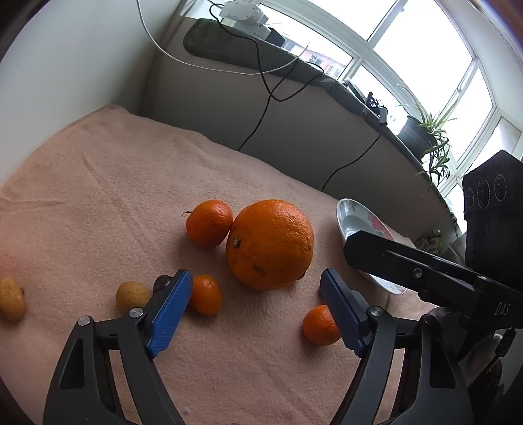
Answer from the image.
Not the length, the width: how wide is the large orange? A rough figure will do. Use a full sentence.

The physical width of the large orange comes out to 7 cm.

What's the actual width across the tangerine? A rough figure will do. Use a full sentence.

The real-world width of the tangerine is close to 3 cm.

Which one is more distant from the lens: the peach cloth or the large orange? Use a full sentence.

Between the large orange and the peach cloth, the one that lies farther from the camera is the peach cloth.

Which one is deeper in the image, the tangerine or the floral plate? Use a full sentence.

As for the floral plate and the tangerine, the farther away is the floral plate.

